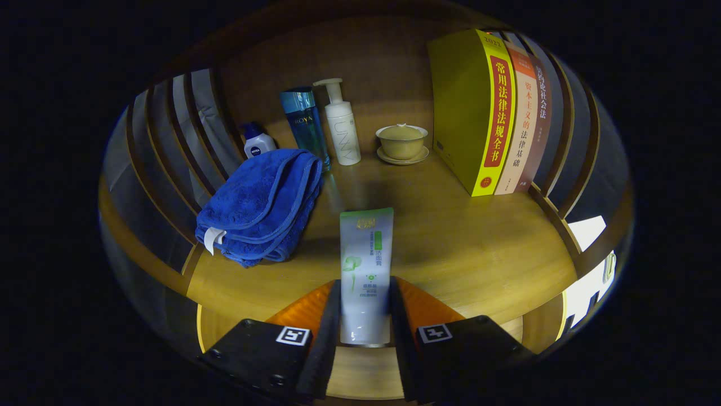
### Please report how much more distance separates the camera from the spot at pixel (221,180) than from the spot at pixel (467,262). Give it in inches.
about 5.1 inches

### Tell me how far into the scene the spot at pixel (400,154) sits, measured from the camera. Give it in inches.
about 10.9 inches

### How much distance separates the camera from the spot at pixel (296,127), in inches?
about 9.9 inches

